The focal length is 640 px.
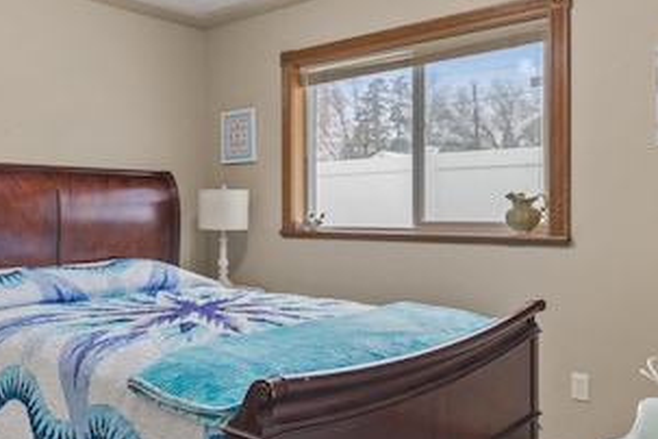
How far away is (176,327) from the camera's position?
2443 mm

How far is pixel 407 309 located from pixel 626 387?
109 cm

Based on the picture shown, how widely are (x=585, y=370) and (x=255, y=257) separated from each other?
2111 millimetres

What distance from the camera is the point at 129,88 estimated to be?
4.11 metres

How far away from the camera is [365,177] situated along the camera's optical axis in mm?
4054

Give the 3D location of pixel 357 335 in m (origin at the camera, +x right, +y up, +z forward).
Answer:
(0.09, -0.41, 2.29)

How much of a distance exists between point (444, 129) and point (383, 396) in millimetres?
2208

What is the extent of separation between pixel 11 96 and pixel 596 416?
3.44m

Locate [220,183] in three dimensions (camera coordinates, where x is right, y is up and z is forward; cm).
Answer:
(-81, 26, 457)

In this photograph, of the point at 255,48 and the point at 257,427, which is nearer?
the point at 257,427

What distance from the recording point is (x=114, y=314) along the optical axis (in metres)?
2.70

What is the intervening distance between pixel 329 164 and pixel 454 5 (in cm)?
125

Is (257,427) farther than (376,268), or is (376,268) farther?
(376,268)

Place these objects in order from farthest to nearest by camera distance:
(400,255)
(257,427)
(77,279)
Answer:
(400,255) > (77,279) > (257,427)

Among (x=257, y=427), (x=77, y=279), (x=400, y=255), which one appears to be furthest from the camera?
(x=400, y=255)

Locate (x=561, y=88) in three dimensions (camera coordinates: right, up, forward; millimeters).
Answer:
(1078, 630, 3223)

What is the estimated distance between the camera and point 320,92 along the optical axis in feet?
13.9

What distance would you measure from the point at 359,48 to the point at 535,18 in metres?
0.99

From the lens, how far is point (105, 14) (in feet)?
13.0

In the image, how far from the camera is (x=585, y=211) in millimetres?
3198

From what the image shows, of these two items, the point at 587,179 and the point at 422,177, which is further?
the point at 422,177

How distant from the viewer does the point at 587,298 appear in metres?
3.20

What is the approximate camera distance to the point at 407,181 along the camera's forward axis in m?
3.89
